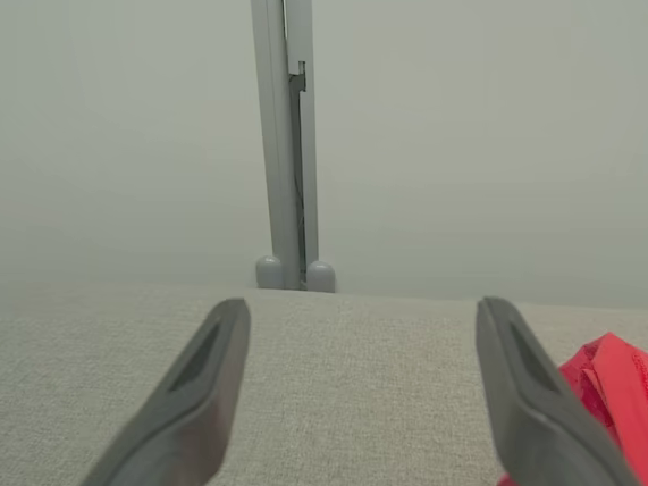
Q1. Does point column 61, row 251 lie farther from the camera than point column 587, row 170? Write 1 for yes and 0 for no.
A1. 1

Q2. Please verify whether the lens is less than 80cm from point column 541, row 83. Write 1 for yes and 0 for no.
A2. 1

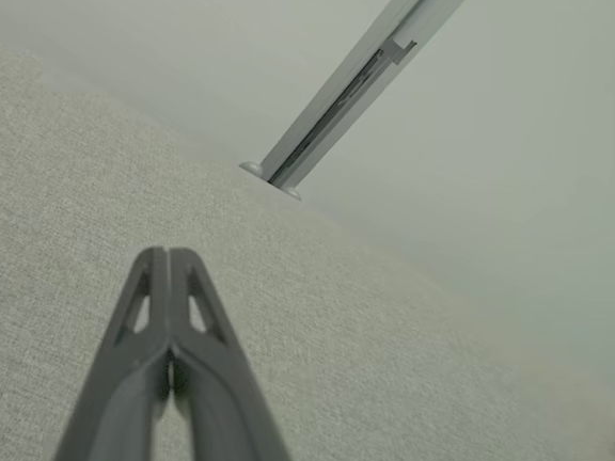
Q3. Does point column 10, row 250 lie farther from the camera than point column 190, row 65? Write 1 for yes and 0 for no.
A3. 0

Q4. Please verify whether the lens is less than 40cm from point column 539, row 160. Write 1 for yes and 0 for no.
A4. 0

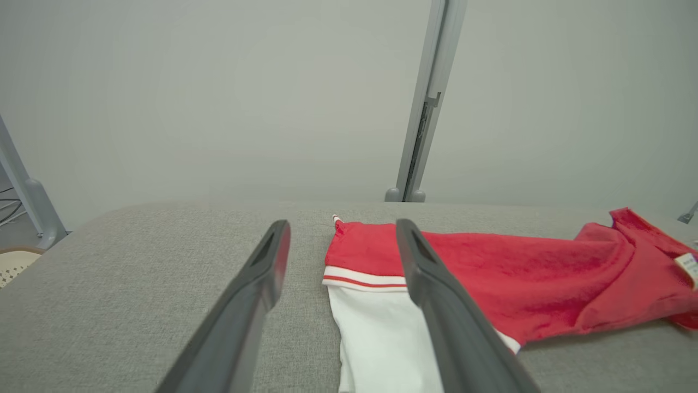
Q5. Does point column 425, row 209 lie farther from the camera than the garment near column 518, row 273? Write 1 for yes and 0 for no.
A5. 1

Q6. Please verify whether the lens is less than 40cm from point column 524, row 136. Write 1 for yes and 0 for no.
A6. 0

